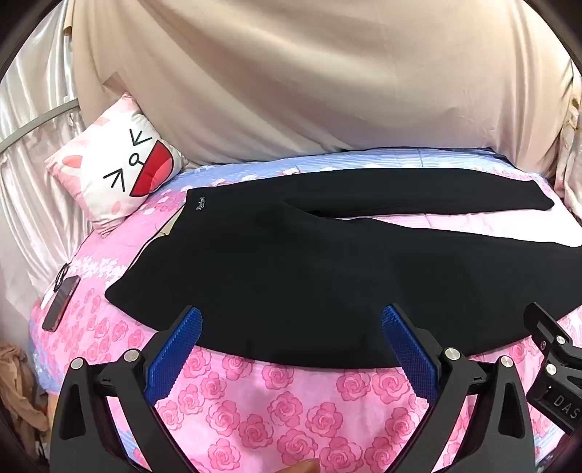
Input: i need the depth for point 177,141
Tell me briefly.
Output: Looks like 575 millimetres.
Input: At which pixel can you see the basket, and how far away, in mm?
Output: This photo doesn't show any basket.
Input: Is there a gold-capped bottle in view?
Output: No.
Input: What's the camera's distance to the black pants at 291,262? Tell me briefly.
Output: Depth: 270 millimetres.
Input: How far back from the lens is the rose-print bed at 276,400? Tell me briefly.
Output: The depth is 160 millimetres.
Input: What's the depth to point 123,294? Tell me briefly.
Output: I'd say 268 millimetres.
Input: Guess how far the cat-face pillow is from the lens. Tell me briefly.
Output: The depth is 458 millimetres.
